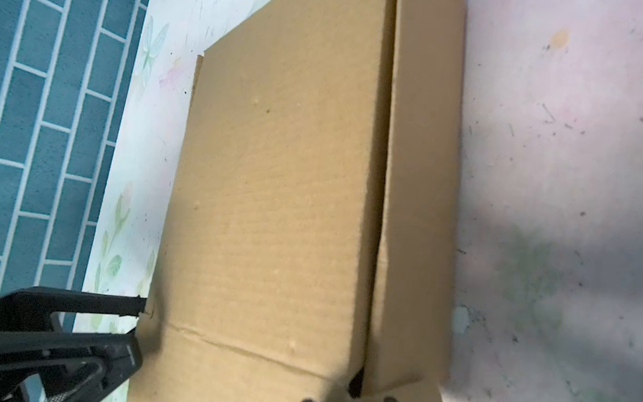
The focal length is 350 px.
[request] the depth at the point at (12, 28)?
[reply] It's roughly 51.1 cm from the lens.
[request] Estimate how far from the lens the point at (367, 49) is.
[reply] 11.8 cm from the camera.
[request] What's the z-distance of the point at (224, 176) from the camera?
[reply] Depth: 16.6 cm.
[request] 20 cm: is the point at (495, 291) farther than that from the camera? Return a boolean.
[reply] false
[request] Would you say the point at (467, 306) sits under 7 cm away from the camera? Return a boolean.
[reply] false
